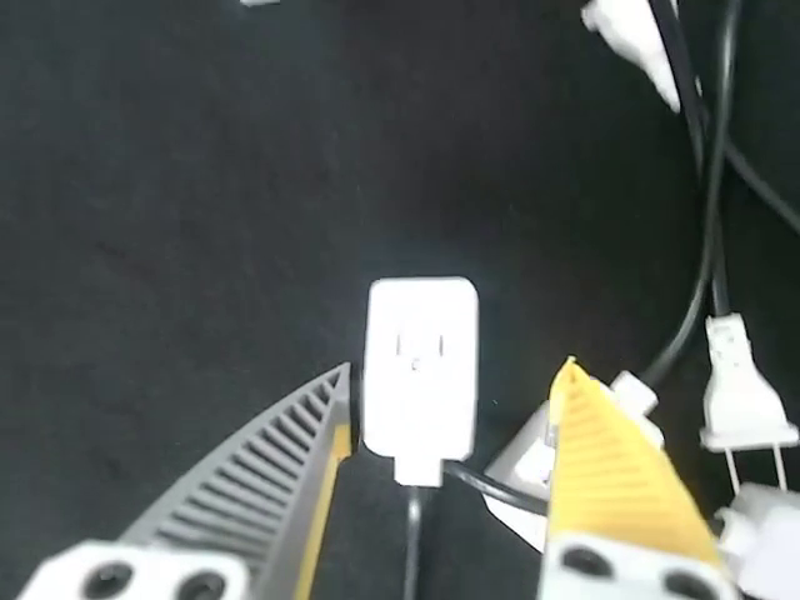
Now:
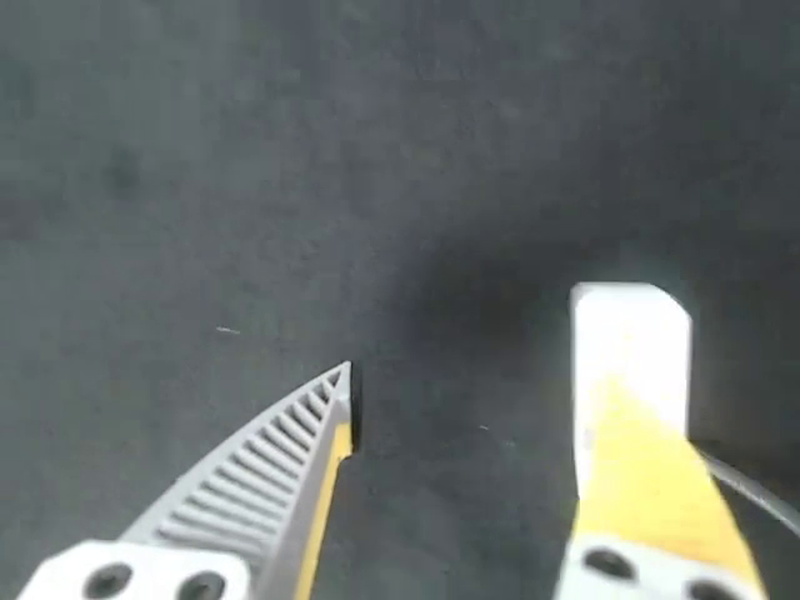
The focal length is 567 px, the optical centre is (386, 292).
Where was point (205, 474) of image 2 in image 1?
on the gripper
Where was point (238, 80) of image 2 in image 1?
out of view
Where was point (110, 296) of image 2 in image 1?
out of view
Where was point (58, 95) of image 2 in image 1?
out of view
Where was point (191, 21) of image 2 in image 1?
out of view
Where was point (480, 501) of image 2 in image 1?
hidden
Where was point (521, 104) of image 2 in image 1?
[117, 232]
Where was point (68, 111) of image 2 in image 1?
out of view
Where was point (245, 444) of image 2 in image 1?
on the gripper
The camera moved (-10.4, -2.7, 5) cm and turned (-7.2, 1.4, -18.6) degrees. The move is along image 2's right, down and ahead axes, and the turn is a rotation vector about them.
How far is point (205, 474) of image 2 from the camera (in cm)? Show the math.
Match in image 1: it moves with the camera, so can't triangulate
Depth ~ 9.2 cm
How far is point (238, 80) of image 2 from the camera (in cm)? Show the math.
Match in image 1: out of view, so can't triangulate
Depth ~ 12.6 cm
